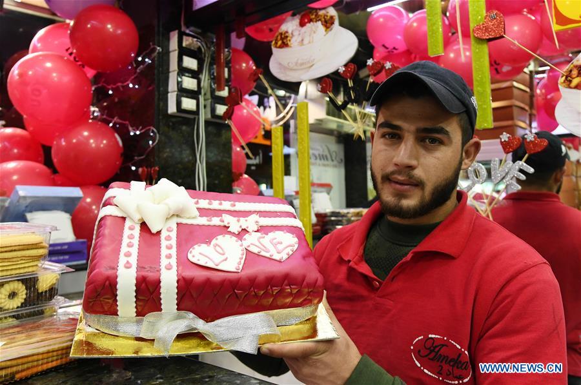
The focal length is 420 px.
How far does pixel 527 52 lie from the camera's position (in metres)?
2.03

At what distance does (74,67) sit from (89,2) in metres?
0.50

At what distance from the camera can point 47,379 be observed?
3.27 feet

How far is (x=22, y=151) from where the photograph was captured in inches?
135

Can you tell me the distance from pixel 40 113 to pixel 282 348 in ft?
9.19

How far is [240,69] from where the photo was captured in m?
3.38

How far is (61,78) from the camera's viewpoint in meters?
2.84

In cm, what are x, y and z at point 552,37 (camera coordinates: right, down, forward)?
(123, -73, 198)

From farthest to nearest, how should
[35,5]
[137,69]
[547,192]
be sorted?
1. [35,5]
2. [137,69]
3. [547,192]

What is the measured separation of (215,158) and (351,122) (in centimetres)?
134

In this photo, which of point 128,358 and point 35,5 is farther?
point 35,5

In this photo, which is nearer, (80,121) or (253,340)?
(253,340)

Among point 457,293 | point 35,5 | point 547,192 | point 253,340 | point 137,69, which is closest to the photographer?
point 253,340

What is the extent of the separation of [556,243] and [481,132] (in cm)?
63

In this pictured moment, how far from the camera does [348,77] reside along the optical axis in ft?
8.40

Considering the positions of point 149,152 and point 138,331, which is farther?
point 149,152

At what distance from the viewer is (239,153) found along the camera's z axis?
3.75 meters

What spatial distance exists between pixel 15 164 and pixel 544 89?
11.2 ft

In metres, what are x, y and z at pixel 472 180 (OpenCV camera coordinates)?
(0.93, -0.06, 2.16)

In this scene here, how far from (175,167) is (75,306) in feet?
6.55

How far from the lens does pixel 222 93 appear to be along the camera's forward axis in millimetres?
3373

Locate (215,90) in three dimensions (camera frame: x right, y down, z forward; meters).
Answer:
(-0.59, -0.81, 3.32)

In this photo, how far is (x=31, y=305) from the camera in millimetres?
1218
